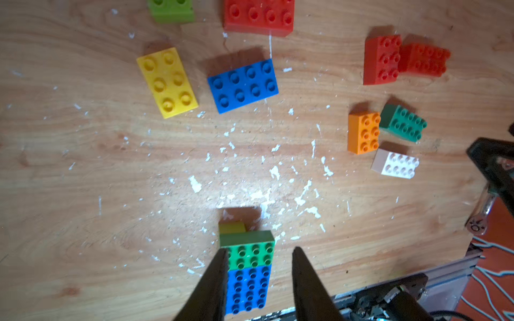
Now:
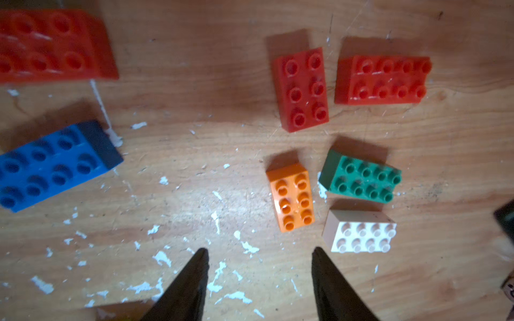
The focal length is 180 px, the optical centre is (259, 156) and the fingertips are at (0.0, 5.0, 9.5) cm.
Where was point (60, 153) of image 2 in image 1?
[259, 76]
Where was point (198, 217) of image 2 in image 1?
[304, 142]
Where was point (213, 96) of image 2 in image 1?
[331, 57]
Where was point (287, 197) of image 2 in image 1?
[367, 128]
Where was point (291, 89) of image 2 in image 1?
[383, 56]
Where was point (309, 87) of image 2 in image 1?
[392, 56]
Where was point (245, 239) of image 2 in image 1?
[327, 164]
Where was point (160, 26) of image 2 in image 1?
[314, 8]
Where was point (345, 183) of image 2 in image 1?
[398, 123]
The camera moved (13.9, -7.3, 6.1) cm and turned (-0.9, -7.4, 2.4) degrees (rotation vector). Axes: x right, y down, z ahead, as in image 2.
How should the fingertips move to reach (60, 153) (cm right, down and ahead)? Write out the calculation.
Same point in image 1: (259, 76)
Lens distortion: small
Without the rotation = (259, 76) rotated by (0.9, 7.4, -2.4) degrees = (279, 72)
Parallax in x = 279 - 60 = 219 px
Pixels from centre = 279 - 259 = 20 px
Depth = (focal length · move right - pixels from centre · move ahead) / parallax = (180 · 13.9 - 20 · 6.1) / 219 = (2502 - 122) / 219 = 2380 / 219 = 10.9 cm
Right of the camera = (x - centre x) · depth / focal length = (60 - 259) · 10.9 / 180 = -12.1 cm
Down from the camera = (y - centre y) · depth / focal length = (153 - 156) · 10.9 / 180 = -0.2 cm
Offset = (right, down, depth) - fingertips = (-12.1, -0.2, 10.9) - (0.0, 5.0, 9.5) = (-12.1, -5.2, 1.4) cm
Would closing now pinch that exact spot? no
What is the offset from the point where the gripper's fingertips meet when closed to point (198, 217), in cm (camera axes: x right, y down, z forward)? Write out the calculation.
Same point in image 1: (304, 142)
Lens distortion: small
Without the rotation = (304, 142) rotated by (0.9, 7.4, -2.4) degrees = (329, 136)
Parallax in x = 329 - 198 = 131 px
Pixels from centre = 329 - 259 = 70 px
Depth = (focal length · move right - pixels from centre · move ahead) / parallax = (180 · 13.9 - 70 · 6.1) / 131 = (2502 - 427) / 131 = 2075 / 131 = 15.8 cm
Right of the camera ≈ -5.3 cm
Down from the camera ≈ 5.0 cm
Offset = (right, down, depth) - fingertips = (-5.3, 5.0, 15.8) - (0.0, 5.0, 9.5) = (-5.3, 0.0, 6.3) cm
Would closing now pinch that exact spot? no
